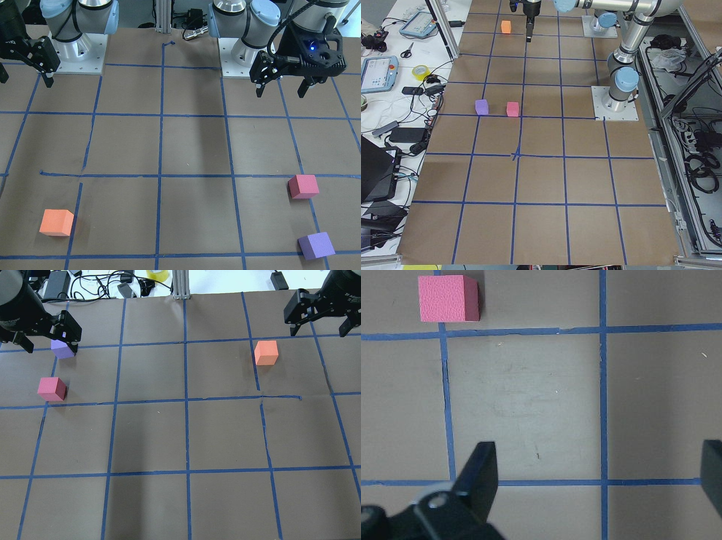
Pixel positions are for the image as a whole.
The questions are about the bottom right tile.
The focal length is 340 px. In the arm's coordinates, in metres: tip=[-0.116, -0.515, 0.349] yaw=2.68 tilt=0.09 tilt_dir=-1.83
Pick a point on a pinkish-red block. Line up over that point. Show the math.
Pinkish-red block: at (447, 298)
Going straight down, the gripper lands at: (591, 362)
Offset right in the image: about -0.188 m
Offset up in the image: about 0.092 m
Image right, in the arm's axes = (cos(yaw), sin(yaw)) = (cos(2.68), sin(2.68)) = (-0.895, 0.445)
Image up, in the arm's axes = (-sin(yaw), cos(yaw)) = (-0.445, -0.895)
Move = offset right * image right + offset up * image up = -0.188 * (-0.895, 0.445) + 0.092 * (-0.445, -0.895) = (0.127, -0.166) m
New position = tip + move = (-0.116, -0.515) + (0.127, -0.166) = (0.011, -0.681) m
Distance to move = sqrt(0.127^2 + (-0.166)^2) = 0.209 m
Lined up to begin with (within 0.02 m)? 0.209 >= 0.02, so no
